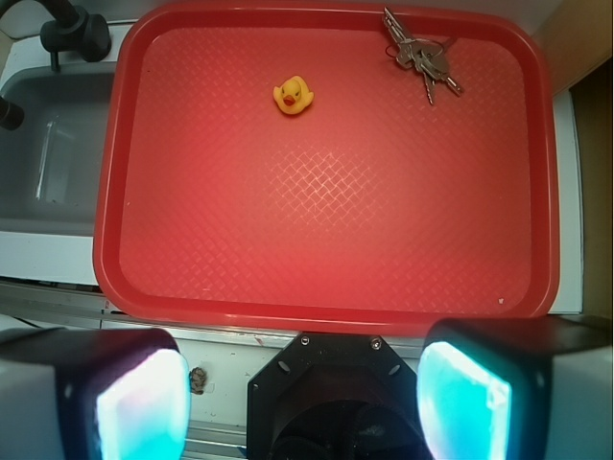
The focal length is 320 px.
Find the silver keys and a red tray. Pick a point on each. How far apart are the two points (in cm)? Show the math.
Silver keys: pixel (420, 57), depth ≈ 28.4 cm
Red tray: pixel (317, 310), depth ≈ 26.7 cm
Difference in the image plane ≈ 25.0 cm
Depth difference = 28.4 - 26.7 = 1.7 cm
Distance = sqrt(difference in the image plane^2 + depth difference^2) = sqrt(25.0^2 + 1.7^2) = 25.1 cm
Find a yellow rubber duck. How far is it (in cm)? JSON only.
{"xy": [293, 97], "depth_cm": 27.4}
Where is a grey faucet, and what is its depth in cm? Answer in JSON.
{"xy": [66, 29], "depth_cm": 27.0}
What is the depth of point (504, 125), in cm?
27.9
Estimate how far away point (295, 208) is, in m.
0.280
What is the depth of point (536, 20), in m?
0.266
